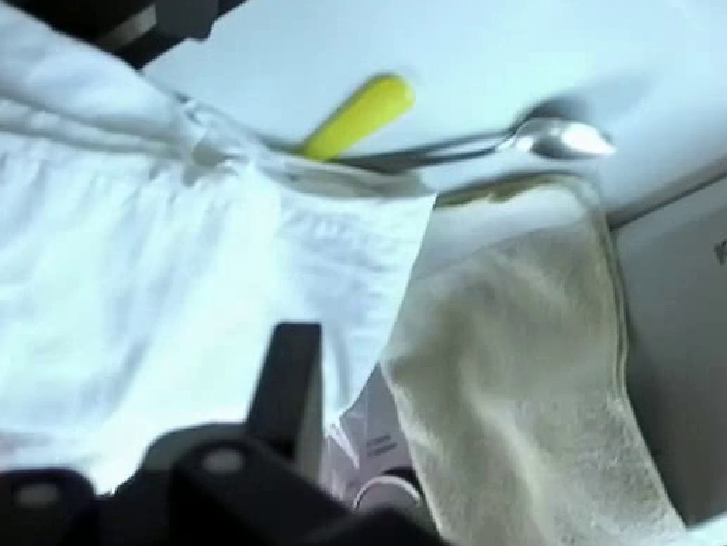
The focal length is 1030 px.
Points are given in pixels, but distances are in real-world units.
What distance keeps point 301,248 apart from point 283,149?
61 millimetres

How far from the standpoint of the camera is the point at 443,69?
51.3 cm

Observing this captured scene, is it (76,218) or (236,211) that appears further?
(236,211)

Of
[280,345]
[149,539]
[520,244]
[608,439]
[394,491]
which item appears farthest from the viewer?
[394,491]

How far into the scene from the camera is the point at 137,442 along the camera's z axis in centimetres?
53.3

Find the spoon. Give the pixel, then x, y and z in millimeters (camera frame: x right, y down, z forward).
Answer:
(560, 138), at (105, -72, 543)

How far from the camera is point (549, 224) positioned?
0.612 meters

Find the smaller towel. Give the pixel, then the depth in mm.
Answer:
[528,383], 621 mm

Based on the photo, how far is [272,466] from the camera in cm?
11.5

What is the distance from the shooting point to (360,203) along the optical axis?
0.564 metres

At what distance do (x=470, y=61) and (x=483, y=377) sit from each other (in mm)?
219

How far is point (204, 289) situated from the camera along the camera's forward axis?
1.658ft

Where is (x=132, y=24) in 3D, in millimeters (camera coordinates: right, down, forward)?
(-105, -113, 471)

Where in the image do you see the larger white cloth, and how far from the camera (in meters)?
(85, 273), 0.457 meters

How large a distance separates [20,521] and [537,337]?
53.9 cm

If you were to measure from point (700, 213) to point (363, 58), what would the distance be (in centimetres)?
21.7

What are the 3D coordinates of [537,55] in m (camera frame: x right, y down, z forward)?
(0.086, -0.108, 0.504)

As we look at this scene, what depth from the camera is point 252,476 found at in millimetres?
113

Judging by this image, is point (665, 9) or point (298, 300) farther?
point (298, 300)

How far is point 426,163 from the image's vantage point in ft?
1.879
